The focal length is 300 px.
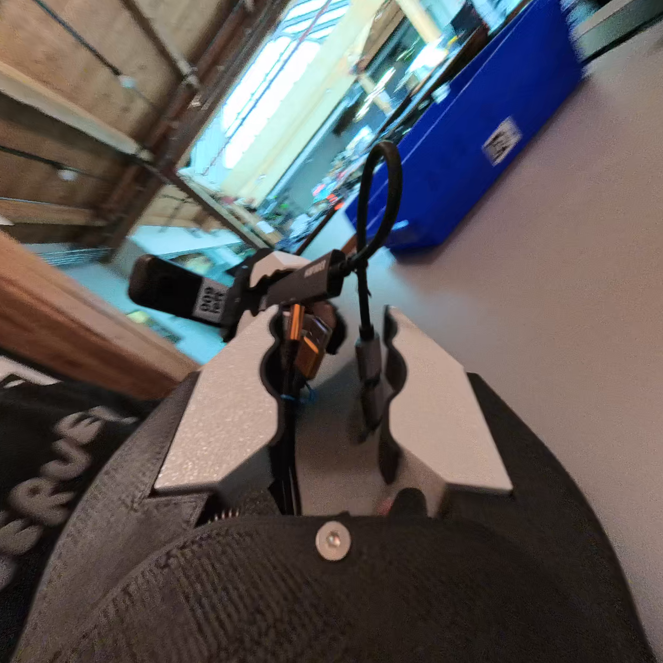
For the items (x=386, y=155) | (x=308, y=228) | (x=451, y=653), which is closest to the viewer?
(x=451, y=653)

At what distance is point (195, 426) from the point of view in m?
0.074

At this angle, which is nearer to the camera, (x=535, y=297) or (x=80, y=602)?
(x=80, y=602)

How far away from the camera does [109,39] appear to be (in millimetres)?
3070

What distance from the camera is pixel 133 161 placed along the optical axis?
451.1 cm

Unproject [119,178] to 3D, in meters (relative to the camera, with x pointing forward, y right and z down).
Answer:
(4.602, -3.228, -2.335)

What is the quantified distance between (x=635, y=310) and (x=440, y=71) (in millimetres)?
3778

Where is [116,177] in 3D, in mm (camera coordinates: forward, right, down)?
(4549, -3246, -2318)

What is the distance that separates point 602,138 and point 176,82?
5.808 metres

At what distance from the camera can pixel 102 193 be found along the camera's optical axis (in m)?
4.533

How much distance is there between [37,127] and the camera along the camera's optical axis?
3.057 meters

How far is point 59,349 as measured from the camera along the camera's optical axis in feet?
2.451

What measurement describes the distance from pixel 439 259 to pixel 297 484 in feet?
0.940

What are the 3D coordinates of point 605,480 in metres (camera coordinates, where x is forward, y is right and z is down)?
(0.112, 0.105, 0.057)

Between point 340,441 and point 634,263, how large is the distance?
232 mm

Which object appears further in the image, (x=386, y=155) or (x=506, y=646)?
(x=386, y=155)

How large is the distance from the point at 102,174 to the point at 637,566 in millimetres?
5819

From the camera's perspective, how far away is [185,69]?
3827mm

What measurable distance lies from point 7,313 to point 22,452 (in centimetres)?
60.6

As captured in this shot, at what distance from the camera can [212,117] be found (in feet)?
14.956

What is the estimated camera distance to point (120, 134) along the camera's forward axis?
373.6cm

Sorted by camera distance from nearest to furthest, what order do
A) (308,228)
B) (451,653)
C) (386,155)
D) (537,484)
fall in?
(451,653)
(537,484)
(386,155)
(308,228)

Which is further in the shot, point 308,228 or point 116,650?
point 308,228
